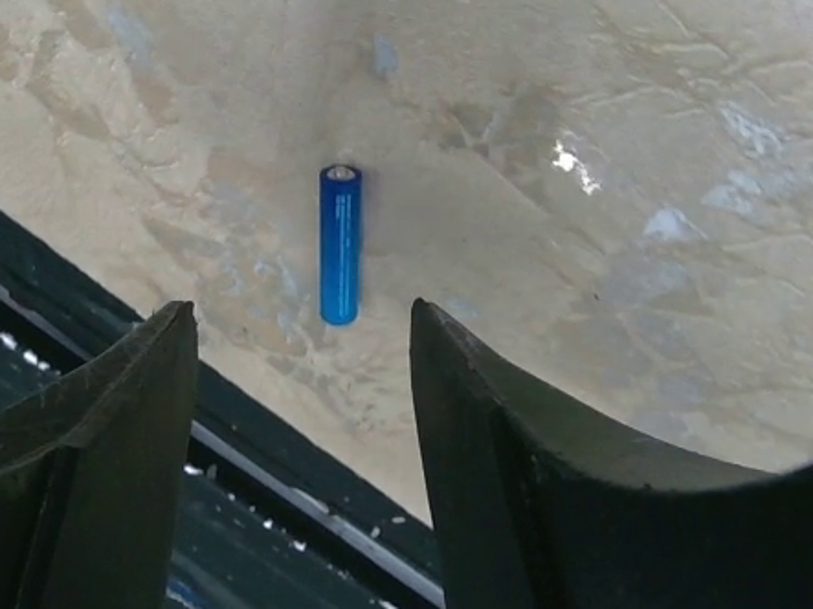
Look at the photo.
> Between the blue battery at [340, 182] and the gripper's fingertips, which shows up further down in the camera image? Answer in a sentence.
The gripper's fingertips are further down in the camera image.
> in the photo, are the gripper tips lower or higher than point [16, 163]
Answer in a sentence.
In the photo, the gripper tips appear lower than point [16, 163].
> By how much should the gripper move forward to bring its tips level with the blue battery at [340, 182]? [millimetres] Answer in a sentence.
Depth-wise, along the approach, the blue battery at [340, 182] lies in front of the fingers by 39 millimetres.
